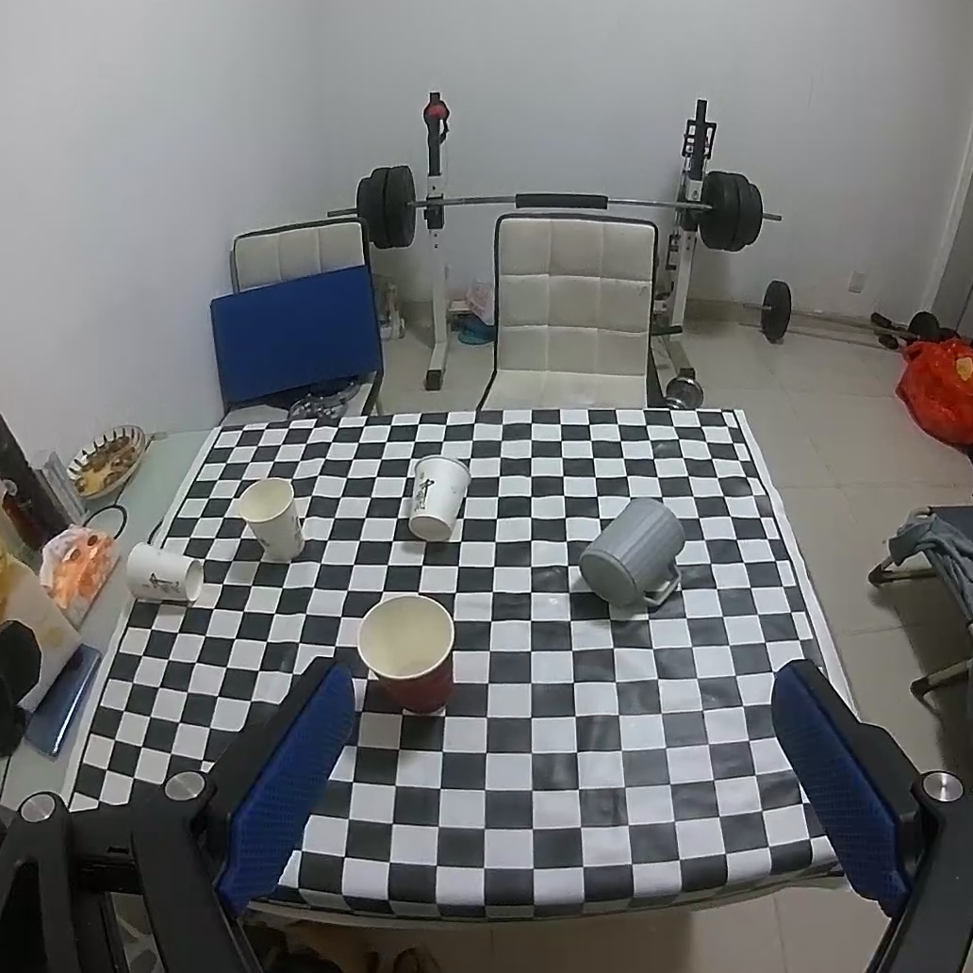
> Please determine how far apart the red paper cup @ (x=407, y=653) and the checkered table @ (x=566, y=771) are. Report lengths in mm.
I get 188 millimeters.
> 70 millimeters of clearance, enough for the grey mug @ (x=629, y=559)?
No.
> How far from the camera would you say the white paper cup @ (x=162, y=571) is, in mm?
Roughly 586 millimeters from the viewpoint.
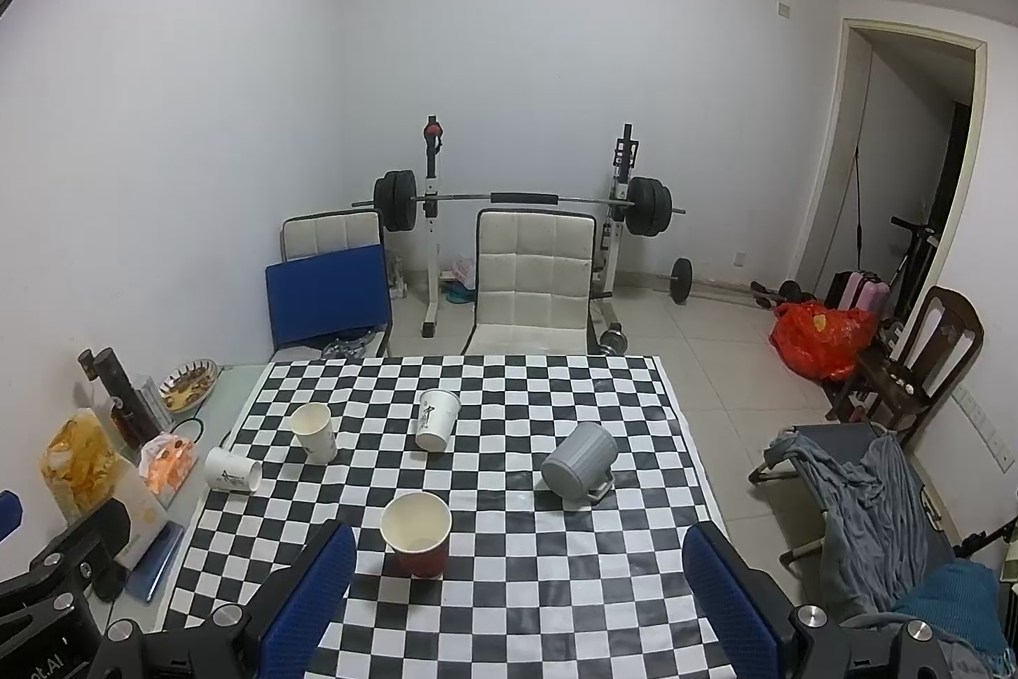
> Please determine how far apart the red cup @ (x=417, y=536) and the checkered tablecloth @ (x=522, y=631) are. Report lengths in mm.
I get 184 millimeters.
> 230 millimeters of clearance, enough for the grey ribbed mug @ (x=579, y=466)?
Yes.
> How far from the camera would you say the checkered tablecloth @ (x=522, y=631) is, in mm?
Roughly 504 millimeters from the viewpoint.
